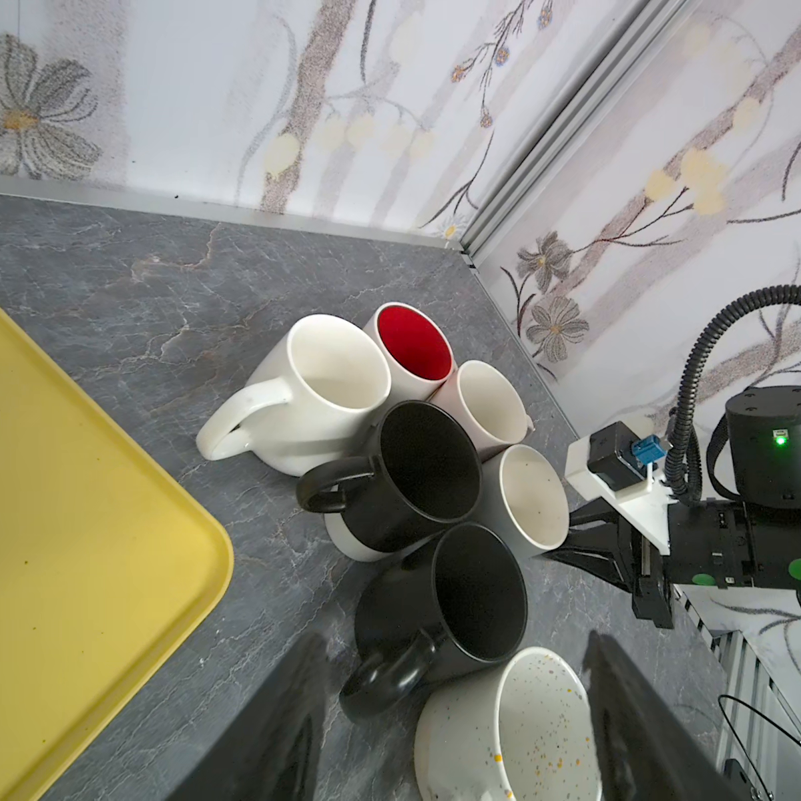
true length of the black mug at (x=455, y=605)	4.8 in.
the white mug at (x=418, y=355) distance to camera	17.2 in.
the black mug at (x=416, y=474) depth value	14.4 in.
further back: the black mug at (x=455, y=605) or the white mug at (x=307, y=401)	The black mug.
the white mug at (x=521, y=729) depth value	12.5 in.
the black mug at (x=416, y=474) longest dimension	4.9 in.
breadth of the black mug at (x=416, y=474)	2.8 in.
